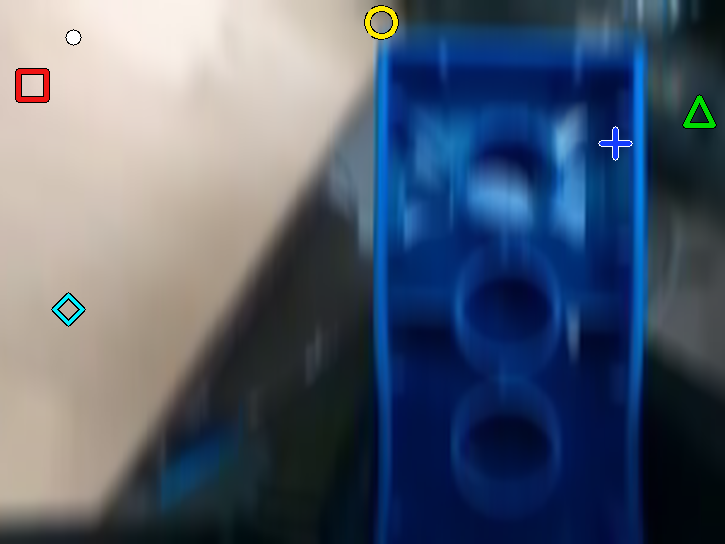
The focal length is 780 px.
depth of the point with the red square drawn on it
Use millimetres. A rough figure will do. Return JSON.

{"result_mm": 239}

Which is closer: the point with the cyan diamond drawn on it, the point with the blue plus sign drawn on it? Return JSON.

{"result": "point with the blue plus sign drawn on it"}

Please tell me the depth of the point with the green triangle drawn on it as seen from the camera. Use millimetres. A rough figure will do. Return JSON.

{"result_mm": 215}

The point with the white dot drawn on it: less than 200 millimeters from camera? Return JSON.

{"result": false}

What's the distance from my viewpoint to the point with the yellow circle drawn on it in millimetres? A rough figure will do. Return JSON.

{"result_mm": 251}

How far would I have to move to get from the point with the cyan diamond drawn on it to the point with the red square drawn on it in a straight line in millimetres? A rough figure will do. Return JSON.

{"result_mm": 68}

